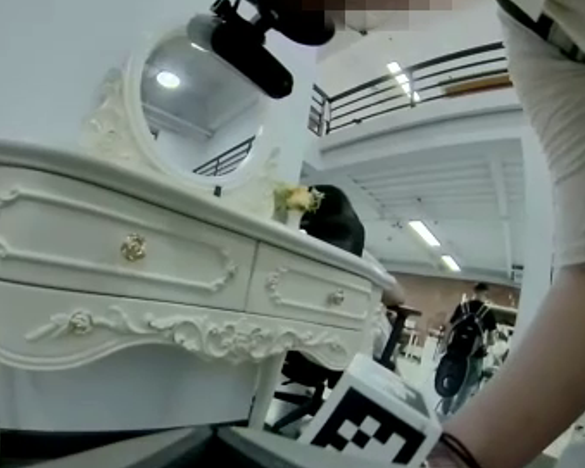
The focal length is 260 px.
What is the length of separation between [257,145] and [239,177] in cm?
15.6

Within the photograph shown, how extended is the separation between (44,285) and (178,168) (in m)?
0.583

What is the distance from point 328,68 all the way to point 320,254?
13.855 ft

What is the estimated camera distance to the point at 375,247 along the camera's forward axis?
6449 millimetres

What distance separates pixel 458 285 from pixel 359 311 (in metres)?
6.864

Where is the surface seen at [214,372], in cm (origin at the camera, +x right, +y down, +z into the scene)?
(-26.0, 48.5, 79.8)

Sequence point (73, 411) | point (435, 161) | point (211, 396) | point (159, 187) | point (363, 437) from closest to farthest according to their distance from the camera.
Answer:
point (363, 437)
point (159, 187)
point (73, 411)
point (211, 396)
point (435, 161)

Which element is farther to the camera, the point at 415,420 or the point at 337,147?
the point at 337,147

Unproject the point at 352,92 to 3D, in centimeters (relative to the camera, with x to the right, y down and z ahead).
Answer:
(90.9, -201.9, 377.6)

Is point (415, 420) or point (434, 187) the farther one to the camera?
point (434, 187)

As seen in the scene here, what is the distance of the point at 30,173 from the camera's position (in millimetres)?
183

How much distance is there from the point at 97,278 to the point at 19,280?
8.4 centimetres

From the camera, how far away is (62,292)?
198mm

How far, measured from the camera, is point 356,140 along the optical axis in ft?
10.999

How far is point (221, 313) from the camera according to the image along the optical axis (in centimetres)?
36.7

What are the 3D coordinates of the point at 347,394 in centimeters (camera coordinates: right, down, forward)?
(3.4, 8.4, 12.7)

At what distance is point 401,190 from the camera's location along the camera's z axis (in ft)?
13.702

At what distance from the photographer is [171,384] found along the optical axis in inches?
26.69

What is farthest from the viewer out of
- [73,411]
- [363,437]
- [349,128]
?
[349,128]

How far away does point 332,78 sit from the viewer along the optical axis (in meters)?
3.913

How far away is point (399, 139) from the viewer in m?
2.992

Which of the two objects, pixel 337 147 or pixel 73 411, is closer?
pixel 73 411

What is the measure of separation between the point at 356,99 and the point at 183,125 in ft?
11.620
